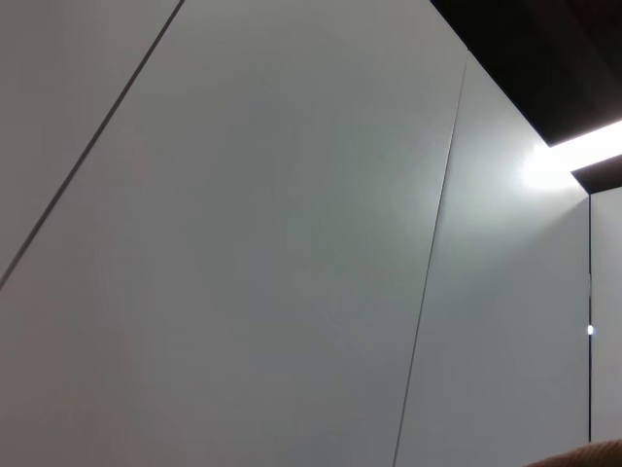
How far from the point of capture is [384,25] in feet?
2.527

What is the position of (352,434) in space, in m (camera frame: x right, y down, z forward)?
(0.045, 0.185, 0.555)

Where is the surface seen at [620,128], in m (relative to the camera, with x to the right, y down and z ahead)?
(1.366, -0.465, 2.586)

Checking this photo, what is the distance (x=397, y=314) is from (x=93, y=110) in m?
0.370

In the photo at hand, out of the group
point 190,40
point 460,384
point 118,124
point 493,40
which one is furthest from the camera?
point 493,40

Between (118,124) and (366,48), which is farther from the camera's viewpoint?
(366,48)

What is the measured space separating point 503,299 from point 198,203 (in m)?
0.496

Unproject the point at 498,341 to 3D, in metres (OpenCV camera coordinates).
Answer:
(0.253, 0.137, 0.779)

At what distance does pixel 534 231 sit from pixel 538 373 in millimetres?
225

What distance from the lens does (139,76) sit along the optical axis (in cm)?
49.0

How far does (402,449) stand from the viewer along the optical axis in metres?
0.600

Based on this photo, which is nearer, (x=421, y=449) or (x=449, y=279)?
(x=421, y=449)

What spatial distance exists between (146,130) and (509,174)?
0.628 m

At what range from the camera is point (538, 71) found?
281.9 centimetres

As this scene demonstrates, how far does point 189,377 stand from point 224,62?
29.2 cm

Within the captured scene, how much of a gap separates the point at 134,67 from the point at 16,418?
28.2 centimetres

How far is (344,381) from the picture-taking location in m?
0.564

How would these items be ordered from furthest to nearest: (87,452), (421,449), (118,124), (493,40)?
(493,40)
(421,449)
(118,124)
(87,452)

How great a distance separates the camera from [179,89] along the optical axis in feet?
1.686

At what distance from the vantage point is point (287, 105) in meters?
0.603

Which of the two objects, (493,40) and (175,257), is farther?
(493,40)

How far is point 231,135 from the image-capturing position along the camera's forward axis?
21.32 inches

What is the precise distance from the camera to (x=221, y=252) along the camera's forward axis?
50.1 cm
